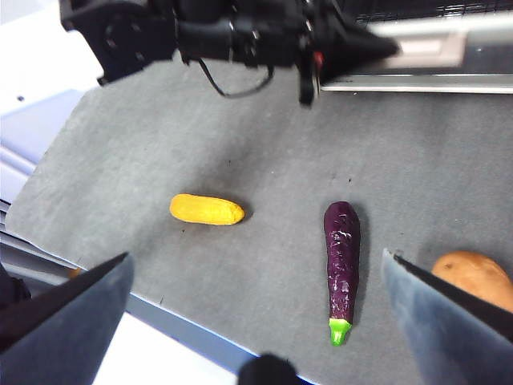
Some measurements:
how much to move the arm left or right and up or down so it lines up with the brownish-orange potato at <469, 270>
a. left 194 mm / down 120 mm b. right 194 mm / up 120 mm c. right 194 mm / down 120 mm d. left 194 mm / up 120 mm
c
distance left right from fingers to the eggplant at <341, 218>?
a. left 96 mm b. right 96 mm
b
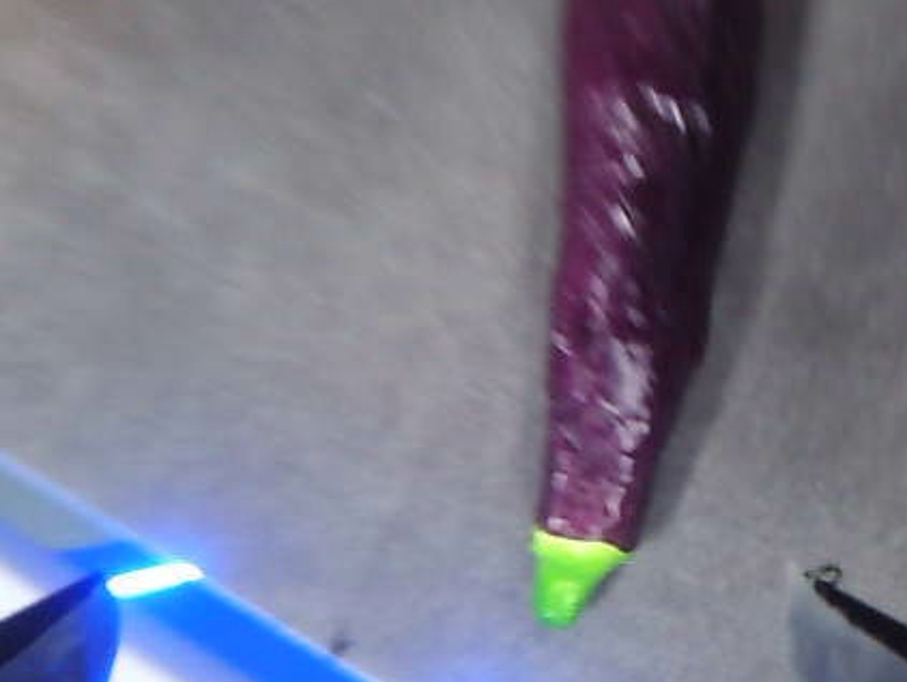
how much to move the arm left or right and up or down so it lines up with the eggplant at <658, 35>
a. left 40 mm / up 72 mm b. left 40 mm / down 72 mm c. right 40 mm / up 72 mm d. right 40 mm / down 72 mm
c
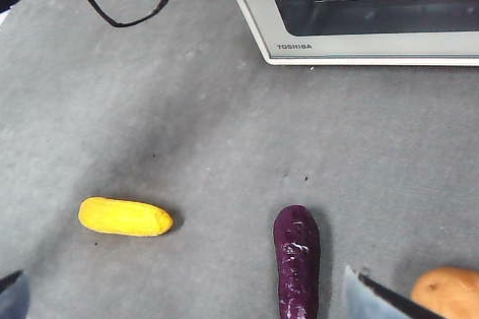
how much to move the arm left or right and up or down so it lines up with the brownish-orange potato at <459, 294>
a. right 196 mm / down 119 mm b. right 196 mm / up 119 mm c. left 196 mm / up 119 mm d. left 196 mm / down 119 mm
a
